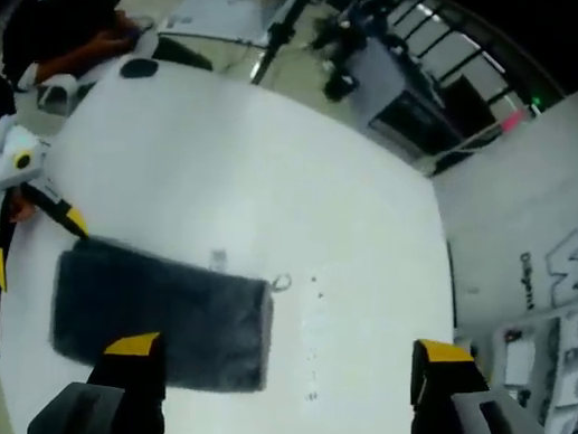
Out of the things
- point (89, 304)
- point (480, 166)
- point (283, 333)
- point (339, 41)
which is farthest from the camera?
point (339, 41)

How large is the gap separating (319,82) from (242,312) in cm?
245.6

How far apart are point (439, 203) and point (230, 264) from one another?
2541 millimetres

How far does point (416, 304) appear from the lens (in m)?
0.550

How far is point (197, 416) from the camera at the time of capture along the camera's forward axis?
243 millimetres

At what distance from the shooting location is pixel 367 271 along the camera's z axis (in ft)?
1.647

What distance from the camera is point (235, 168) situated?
1.451 feet

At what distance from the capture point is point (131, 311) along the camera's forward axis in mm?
249

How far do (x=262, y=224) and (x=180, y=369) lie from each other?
0.918 feet

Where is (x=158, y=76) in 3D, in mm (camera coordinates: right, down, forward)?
(-310, -348, 436)

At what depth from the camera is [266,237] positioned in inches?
16.46

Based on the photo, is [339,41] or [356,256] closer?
[356,256]

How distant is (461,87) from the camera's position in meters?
2.215

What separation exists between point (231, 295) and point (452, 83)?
3.750 m

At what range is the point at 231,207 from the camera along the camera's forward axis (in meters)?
0.408

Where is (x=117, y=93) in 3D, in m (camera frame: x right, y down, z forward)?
(-0.375, -0.286, 0.372)

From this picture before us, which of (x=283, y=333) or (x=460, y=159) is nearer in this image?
(x=283, y=333)

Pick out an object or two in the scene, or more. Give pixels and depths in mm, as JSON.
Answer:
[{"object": "towel", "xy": [164, 313], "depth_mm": 272}]
